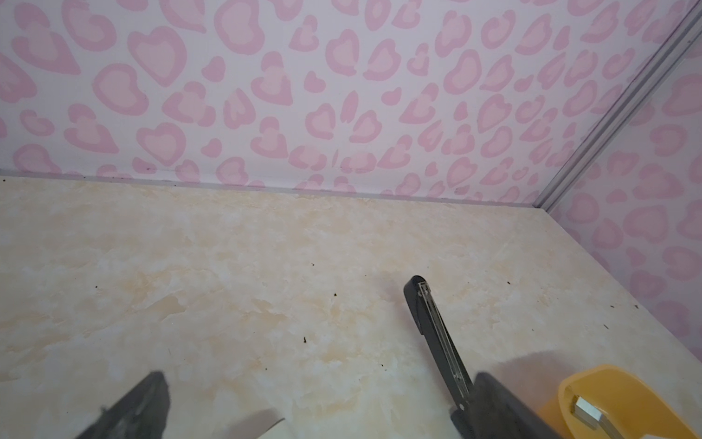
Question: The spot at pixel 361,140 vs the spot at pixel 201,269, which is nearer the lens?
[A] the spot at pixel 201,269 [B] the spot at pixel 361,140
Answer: A

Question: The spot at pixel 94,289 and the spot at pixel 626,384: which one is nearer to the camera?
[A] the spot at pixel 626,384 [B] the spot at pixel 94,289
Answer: B

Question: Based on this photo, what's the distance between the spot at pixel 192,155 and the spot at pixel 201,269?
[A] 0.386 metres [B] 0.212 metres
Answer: B

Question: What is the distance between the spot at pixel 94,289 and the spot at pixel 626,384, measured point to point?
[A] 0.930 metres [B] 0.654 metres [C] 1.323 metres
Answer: B

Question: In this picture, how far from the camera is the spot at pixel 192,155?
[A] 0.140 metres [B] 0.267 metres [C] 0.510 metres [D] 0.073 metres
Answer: C

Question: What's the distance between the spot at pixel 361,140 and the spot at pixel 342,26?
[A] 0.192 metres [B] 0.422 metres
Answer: A

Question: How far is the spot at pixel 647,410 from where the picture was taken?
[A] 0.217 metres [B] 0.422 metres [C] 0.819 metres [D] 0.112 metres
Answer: B

